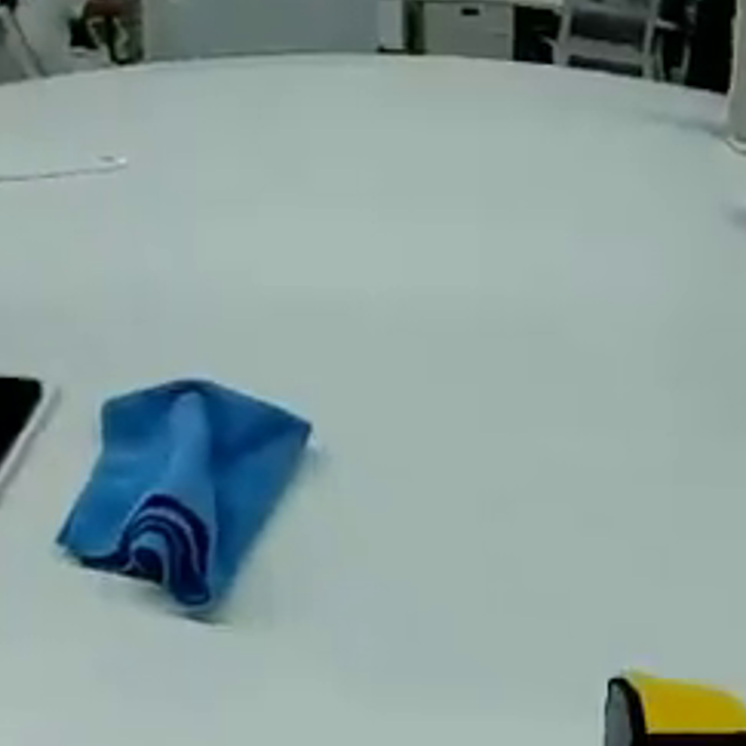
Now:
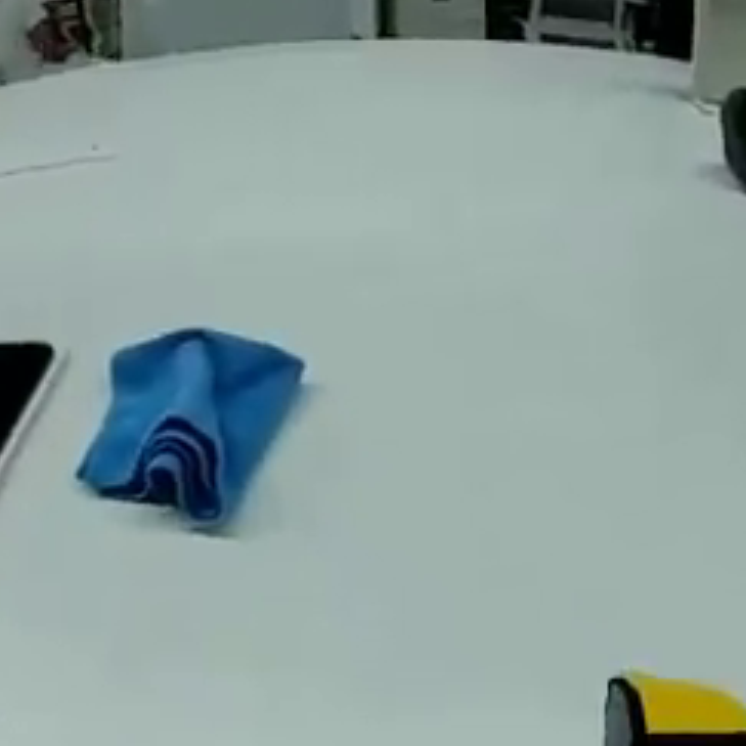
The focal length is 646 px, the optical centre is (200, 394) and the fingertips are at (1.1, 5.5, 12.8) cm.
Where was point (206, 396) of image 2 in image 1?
[202, 461]
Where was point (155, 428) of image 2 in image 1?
[143, 502]
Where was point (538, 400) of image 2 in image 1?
[561, 478]
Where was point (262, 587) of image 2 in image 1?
[250, 684]
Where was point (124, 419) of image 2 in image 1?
[113, 478]
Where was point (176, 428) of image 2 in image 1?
[165, 506]
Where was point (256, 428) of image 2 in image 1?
[255, 499]
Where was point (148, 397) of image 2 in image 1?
[141, 455]
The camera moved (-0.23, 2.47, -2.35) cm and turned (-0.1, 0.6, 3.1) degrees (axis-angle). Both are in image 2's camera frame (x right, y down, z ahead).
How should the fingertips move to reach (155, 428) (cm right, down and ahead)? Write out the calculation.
In image 1: (143, 502)
Lens distortion: small
Without the rotation = (143, 502) rotated by (0.1, -0.6, -3.1) degrees = (142, 504)
Shift in y = 504 - 428 = 76 px
Pixels from centre = 504 - 394 = 110 px
Depth = (focal length * move down - pixels from centre * move ahead) / shift = (646 * 2.47 - 110 * (-2.35)) / 76 = (1595.62 - (-258.5)) / 76 = 1854.12 / 76 = 24.4 cm
Right of the camera = (x - centre x) * depth / focal length = (155 - 200) * 24.4 / 646 = -1.7 cm
Down from the camera = (y - centre y) * depth / focal length = (428 - 394) * 24.4 / 646 = 1.3 cm
From the fingertips = (right, down, depth) - fingertips = (-1.7, 1.3, 24.4) - (1.1, 5.5, 12.8) = (-2.8, -4.2, 11.6) cm
Between the fingers? no
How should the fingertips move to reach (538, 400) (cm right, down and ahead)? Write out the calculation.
In image 1: (561, 478)
Lens distortion: too large to triangulate
Depth by eye ~ 27.1 cm
Right of the camera ~ 15.7 cm
Down from the camera ~ 0.3 cm
From the fingertips = (right, down, depth) - fingertips = (15.7, 0.3, 27.1) - (1.1, 5.5, 12.8) = (14.6, -5.2, 14.3) cm
Between the fingers? no
